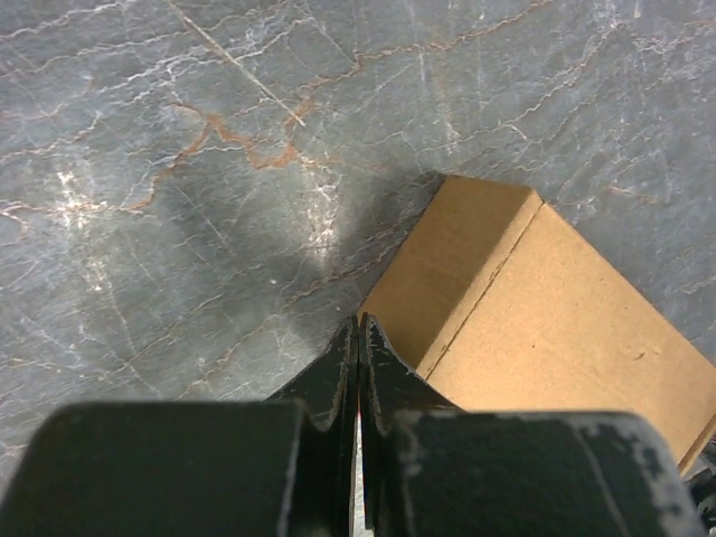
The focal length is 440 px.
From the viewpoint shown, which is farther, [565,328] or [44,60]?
[565,328]

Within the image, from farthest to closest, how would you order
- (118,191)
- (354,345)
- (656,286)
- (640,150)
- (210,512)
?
(656,286) > (640,150) > (118,191) > (354,345) > (210,512)

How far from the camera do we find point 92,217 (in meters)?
0.134

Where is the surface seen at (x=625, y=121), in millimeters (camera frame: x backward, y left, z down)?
(-205, -123, -70)

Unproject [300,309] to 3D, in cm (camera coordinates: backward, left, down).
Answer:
(-17.1, 2.5, 1.5)

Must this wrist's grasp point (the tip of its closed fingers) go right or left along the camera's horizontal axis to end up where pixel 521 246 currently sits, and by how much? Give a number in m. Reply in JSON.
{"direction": "right", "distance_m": 0.054}

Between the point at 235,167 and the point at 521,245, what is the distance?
9.8 cm

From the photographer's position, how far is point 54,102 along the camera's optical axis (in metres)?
0.122

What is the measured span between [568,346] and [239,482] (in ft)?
0.518

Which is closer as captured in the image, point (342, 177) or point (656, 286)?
point (342, 177)

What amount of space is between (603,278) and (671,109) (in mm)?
115

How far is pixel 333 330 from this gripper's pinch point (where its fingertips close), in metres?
0.032

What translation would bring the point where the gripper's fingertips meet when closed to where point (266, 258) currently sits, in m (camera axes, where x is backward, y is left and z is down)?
(-0.010, 0.033, -0.023)

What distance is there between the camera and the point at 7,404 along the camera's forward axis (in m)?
0.141

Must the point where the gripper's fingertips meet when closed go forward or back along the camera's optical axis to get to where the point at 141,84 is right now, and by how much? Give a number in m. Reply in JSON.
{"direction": "back", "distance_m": 0.020}

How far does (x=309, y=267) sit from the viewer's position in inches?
6.57

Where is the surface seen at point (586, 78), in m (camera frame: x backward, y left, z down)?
(-0.189, -0.096, -0.083)

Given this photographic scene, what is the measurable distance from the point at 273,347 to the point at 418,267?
6.4 cm

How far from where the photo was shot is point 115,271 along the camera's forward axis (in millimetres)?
142

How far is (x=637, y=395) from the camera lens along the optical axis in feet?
0.616

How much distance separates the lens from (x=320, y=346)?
17.9 centimetres

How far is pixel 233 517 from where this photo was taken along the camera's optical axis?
0.030 meters

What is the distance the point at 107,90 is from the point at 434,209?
11.6cm

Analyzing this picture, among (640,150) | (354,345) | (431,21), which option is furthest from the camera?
(640,150)

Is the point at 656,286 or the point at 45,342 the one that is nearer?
the point at 45,342

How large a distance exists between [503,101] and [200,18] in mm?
116

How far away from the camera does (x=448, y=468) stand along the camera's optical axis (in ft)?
0.104
